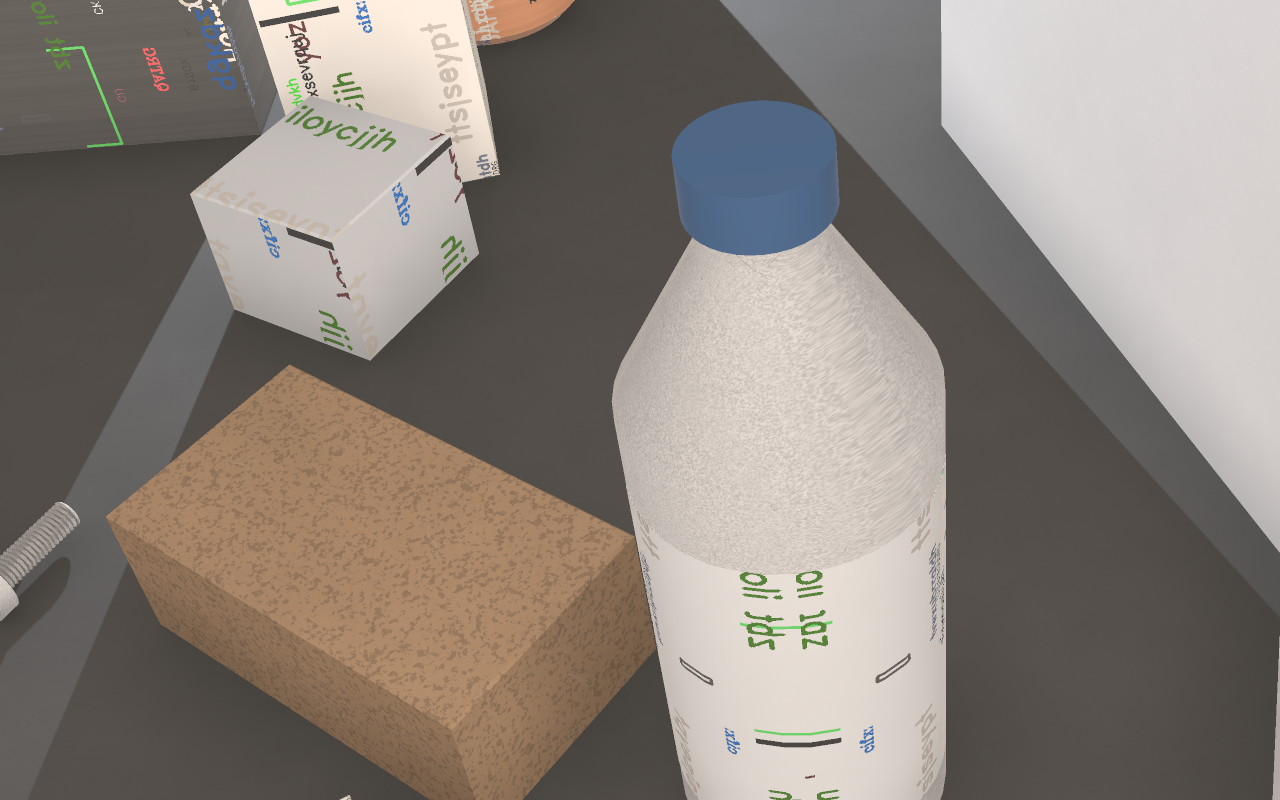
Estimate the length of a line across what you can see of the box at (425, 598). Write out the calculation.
Actual size ≈ 14.1 cm
Endpoints: (191, 446), (599, 712)
Size in the image = √((599 - 191)² + (712 - 446)²) = 487 px
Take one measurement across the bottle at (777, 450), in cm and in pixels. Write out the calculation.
Actual size ≈ 6.5 cm
Endpoints: (620, 450), (944, 450)
Size in the image = 944 - 620 = 324 px
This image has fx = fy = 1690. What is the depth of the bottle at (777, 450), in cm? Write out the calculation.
Distance from the camera = focal length × actual size / size in the image = 1690 × 6.5 / 324 = 33.9 cm
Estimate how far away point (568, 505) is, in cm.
45.1
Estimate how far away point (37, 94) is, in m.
0.682
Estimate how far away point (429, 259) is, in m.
0.590
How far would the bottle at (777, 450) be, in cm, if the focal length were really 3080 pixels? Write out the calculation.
Distance from the camera = focal length × actual size / size in the image = 3080 × 6.5 / 324 = 61.8 cm
